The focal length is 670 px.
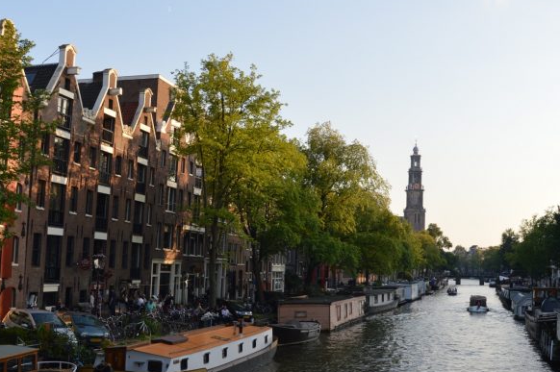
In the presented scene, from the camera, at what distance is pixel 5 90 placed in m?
27.4

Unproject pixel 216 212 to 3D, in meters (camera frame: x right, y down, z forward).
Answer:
(-4.07, 1.77, 44.53)

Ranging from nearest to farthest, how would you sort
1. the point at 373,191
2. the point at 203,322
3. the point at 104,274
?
the point at 203,322
the point at 104,274
the point at 373,191

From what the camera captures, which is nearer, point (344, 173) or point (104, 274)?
point (104, 274)

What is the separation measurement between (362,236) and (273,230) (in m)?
21.8

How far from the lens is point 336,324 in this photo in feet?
179

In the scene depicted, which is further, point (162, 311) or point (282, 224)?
point (282, 224)

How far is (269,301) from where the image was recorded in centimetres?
6174

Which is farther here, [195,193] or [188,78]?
[195,193]

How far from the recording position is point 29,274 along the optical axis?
42.7 metres

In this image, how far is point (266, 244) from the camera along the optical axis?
59994 millimetres

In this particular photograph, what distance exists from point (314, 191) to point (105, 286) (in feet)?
71.3

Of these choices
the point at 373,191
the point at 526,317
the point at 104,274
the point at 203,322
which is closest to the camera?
the point at 203,322

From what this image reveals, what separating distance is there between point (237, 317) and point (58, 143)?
1655 centimetres

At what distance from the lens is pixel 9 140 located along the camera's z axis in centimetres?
2677

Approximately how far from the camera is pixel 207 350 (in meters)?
28.8

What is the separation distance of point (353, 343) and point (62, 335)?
23607mm

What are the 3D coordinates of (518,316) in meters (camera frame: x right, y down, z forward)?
(25.16, 13.83, 69.48)

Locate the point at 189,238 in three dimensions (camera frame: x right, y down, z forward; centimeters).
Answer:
(-839, 494, 6358)

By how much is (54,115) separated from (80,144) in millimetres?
3358

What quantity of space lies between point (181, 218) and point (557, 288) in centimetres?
4476

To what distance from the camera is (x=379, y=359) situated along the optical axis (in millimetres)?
38400

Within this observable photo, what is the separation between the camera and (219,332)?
33548 mm
